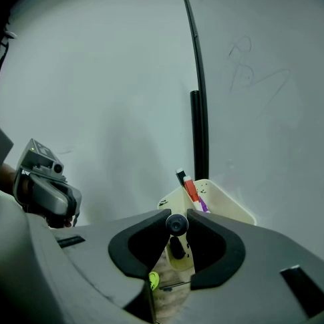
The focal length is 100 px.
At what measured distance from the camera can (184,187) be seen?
0.544ft

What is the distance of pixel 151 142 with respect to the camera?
59.5 cm

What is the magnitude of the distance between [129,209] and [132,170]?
0.30 m

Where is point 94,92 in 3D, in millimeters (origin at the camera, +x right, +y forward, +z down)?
(-402, 475, -389)

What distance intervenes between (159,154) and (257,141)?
56.2 centimetres

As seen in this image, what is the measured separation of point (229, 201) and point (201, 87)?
190mm

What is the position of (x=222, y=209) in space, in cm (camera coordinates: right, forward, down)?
(9.3, 13.3, 7.8)

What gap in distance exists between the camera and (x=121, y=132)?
1.828 feet

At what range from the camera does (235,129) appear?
94 millimetres

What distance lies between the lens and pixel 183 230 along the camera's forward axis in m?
0.09

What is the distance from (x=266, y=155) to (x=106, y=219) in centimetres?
92.5

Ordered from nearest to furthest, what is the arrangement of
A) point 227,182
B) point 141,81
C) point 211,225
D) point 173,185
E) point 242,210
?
point 211,225, point 242,210, point 227,182, point 141,81, point 173,185

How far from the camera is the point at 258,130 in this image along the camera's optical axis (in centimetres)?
6.5

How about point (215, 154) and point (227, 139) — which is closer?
point (227, 139)

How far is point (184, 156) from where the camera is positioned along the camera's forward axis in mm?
646

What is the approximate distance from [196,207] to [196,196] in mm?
18

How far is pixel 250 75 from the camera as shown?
0.175 ft

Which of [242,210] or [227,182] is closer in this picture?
[242,210]

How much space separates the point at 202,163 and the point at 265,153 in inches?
4.73

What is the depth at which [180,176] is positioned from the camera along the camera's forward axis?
0.554 feet

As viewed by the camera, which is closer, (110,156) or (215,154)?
(215,154)

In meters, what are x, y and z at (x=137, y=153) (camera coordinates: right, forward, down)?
(-0.147, 0.601, -0.047)

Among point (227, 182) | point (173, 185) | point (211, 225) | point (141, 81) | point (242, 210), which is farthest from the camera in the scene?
point (173, 185)
